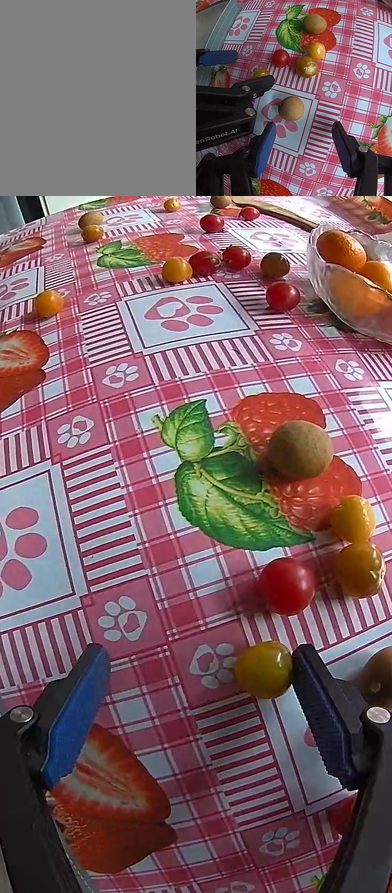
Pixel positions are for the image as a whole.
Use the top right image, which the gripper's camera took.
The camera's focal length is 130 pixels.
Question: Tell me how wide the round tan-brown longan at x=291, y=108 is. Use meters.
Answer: About 0.027 m

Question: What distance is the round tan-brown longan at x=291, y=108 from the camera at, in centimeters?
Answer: About 12.0 cm

